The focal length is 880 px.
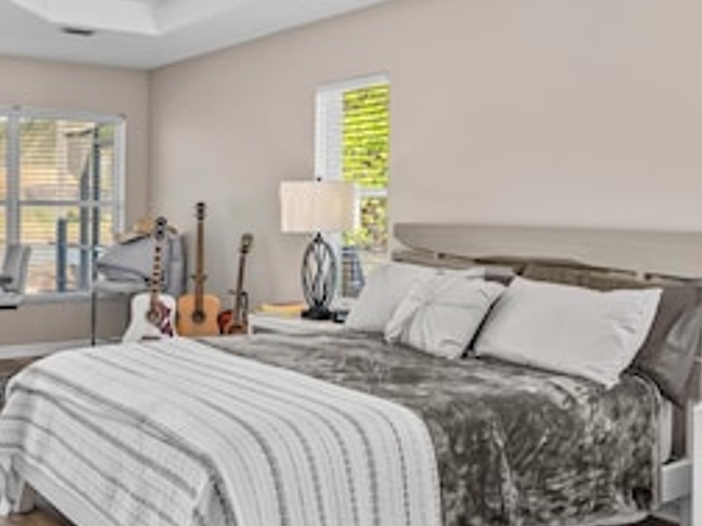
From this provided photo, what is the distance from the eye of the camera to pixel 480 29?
448 centimetres

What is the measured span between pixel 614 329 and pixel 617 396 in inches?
9.6

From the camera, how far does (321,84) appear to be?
5.43m

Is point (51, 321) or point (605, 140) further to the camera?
point (51, 321)

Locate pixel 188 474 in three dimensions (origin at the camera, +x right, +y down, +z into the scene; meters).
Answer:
(-0.45, 0.57, 2.41)

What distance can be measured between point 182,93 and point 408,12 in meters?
2.51

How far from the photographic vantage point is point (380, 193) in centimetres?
516

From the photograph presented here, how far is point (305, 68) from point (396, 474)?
3.46m

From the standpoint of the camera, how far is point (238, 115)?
20.1 feet

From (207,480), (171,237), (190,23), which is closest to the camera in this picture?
(207,480)

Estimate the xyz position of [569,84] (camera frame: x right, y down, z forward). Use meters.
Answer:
(0.96, -0.82, 4.13)

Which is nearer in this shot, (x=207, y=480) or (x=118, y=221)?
(x=207, y=480)

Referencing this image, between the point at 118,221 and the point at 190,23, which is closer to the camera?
the point at 190,23

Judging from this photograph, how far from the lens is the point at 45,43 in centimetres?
586

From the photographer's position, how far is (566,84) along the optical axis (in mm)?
4138

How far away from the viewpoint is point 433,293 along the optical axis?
393cm

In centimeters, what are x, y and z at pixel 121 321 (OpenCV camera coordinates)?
(-192, 48, 712)

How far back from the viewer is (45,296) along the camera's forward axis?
661 centimetres

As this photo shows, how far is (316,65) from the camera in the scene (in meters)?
5.46

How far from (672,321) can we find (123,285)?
411cm

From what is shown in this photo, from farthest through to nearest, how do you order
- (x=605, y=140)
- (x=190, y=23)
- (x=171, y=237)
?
1. (x=171, y=237)
2. (x=190, y=23)
3. (x=605, y=140)

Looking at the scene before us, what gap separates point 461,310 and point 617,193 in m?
0.87

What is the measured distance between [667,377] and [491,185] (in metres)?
1.29
